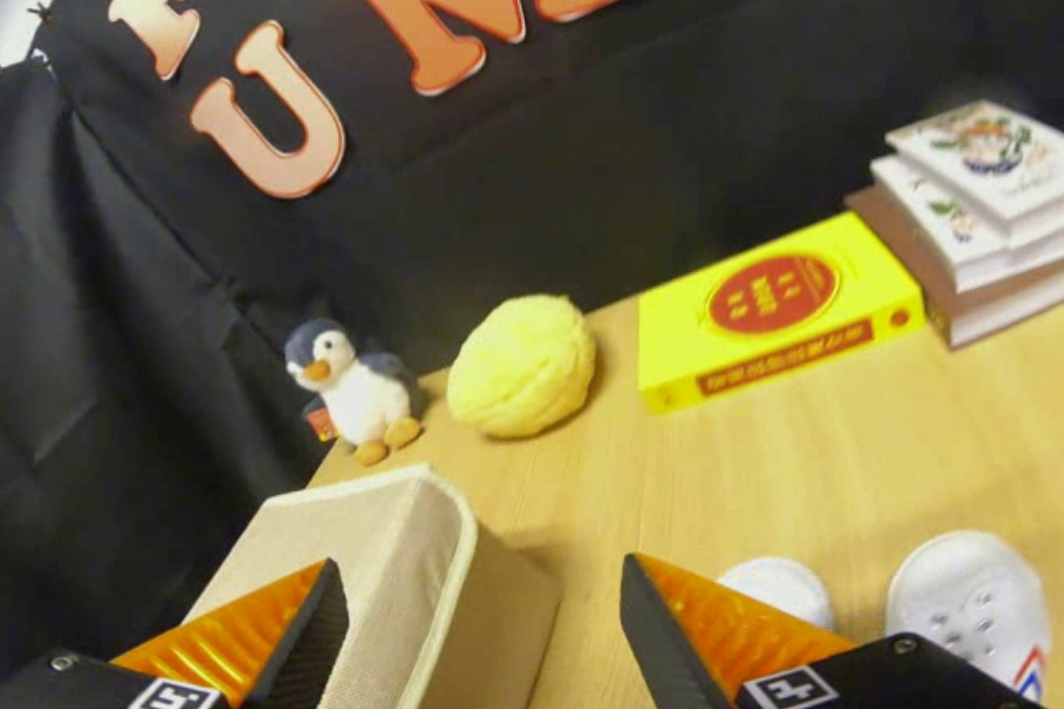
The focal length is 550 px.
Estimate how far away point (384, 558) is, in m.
0.25
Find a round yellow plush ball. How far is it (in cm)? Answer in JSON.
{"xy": [522, 367], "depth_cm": 52.4}
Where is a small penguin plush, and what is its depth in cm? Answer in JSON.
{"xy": [367, 387], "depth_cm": 69.6}
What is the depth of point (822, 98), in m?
0.52
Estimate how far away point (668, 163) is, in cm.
65.1
